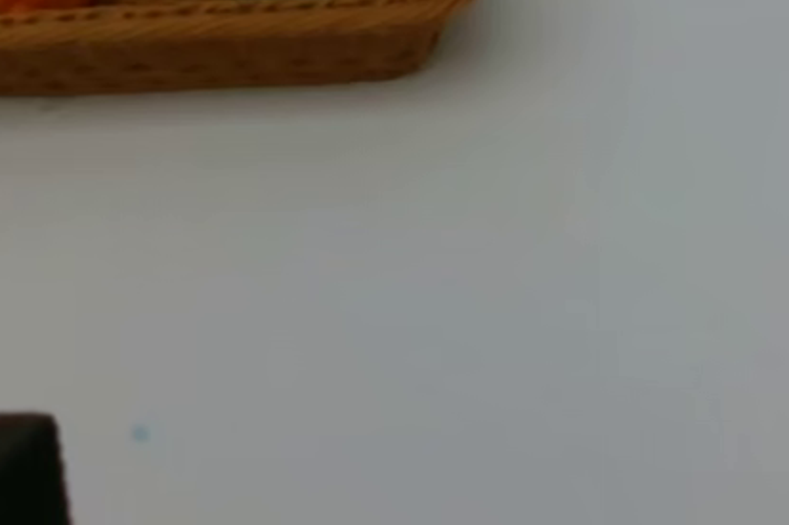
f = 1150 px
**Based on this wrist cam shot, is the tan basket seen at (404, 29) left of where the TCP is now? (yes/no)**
Yes

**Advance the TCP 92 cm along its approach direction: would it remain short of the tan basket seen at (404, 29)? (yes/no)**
No

